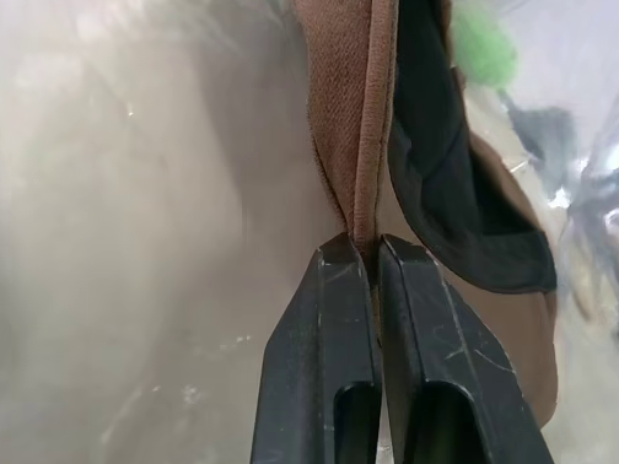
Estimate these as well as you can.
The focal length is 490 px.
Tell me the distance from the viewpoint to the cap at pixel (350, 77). 9.1 centimetres.
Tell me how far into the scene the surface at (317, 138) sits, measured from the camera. 9.7 centimetres.
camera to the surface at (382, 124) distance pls 8.8 centimetres.
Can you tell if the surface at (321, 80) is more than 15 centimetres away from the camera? No.
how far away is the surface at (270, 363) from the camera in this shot 6.5 centimetres.
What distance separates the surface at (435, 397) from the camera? 6.2 centimetres.
